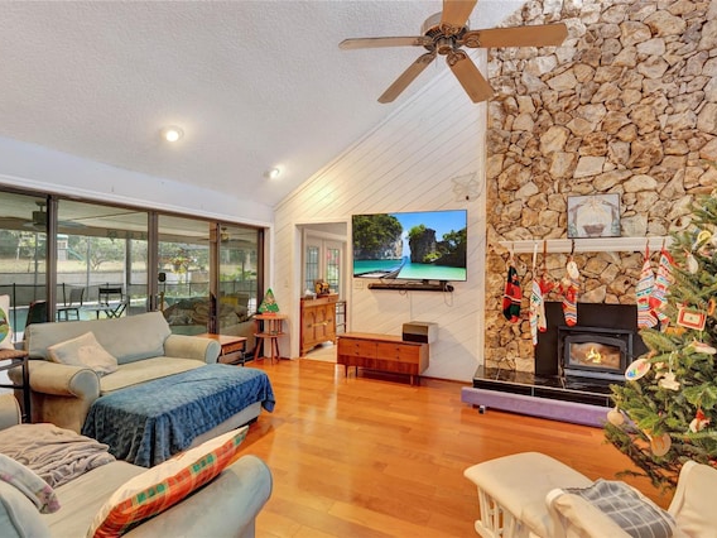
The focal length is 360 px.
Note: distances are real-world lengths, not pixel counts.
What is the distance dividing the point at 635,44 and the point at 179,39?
4.33 metres

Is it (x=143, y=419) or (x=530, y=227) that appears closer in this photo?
(x=143, y=419)

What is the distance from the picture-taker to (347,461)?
2.55 m

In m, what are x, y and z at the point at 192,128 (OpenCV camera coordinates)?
(-1.62, -1.37, 3.51)

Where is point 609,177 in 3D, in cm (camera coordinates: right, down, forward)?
(261, -96, 376)

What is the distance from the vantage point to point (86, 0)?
220 centimetres

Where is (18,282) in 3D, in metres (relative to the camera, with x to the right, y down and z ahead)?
(-2.84, 0.11, 3.01)

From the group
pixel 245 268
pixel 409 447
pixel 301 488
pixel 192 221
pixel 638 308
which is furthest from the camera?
pixel 245 268

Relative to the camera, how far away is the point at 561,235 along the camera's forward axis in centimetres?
390

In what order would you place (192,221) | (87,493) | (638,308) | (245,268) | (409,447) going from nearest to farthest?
(87,493) → (409,447) → (638,308) → (192,221) → (245,268)

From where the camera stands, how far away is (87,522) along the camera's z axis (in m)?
1.29

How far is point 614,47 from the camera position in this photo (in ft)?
12.4

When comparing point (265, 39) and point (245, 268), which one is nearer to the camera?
point (265, 39)

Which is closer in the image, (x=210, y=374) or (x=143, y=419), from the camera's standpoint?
(x=143, y=419)

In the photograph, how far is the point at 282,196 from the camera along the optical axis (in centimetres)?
547

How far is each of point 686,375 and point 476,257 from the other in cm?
275

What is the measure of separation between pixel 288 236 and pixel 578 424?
168 inches

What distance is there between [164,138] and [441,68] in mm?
3279

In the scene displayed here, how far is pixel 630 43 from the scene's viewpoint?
3714 millimetres

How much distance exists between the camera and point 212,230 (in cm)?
488

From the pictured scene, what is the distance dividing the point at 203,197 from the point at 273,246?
1.36 meters

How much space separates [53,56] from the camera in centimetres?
242

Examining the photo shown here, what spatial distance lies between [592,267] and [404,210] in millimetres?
2212
